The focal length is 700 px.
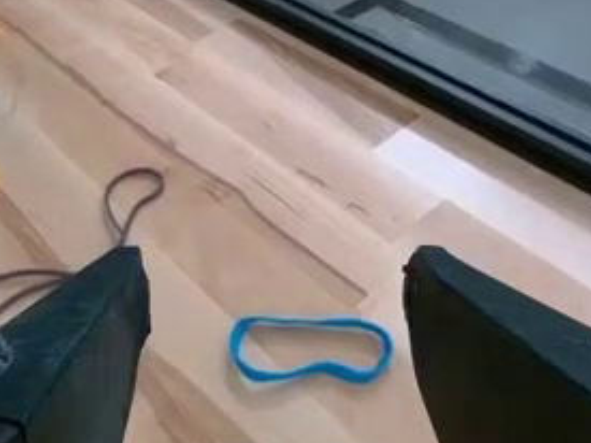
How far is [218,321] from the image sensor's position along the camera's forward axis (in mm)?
337

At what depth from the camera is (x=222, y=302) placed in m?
0.34

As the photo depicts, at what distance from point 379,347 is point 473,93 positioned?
0.17m

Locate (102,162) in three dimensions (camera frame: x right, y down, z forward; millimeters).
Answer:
(-119, -36, 418)

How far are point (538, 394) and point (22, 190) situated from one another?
382 millimetres

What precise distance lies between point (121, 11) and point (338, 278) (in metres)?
0.31

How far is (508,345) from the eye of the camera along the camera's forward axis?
80 millimetres

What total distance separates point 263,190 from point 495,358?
0.32 m

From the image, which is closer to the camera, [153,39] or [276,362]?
[276,362]

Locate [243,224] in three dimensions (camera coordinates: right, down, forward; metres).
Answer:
(-0.029, 0.001, 0.378)

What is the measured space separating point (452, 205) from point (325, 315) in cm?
9.6

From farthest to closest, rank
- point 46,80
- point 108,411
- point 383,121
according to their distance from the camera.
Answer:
point 46,80
point 383,121
point 108,411

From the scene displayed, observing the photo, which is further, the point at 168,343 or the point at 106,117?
the point at 106,117

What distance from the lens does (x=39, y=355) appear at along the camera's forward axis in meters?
0.07

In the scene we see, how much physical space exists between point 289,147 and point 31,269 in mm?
163

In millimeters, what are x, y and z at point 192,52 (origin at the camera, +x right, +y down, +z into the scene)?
(-75, -122, 492)

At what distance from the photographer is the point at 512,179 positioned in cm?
39.0

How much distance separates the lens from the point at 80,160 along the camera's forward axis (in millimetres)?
421

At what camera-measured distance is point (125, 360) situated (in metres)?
0.09

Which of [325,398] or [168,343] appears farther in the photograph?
[168,343]

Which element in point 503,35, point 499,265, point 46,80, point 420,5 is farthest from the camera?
point 420,5

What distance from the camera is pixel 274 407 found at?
0.31 m

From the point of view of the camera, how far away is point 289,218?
1.247 ft
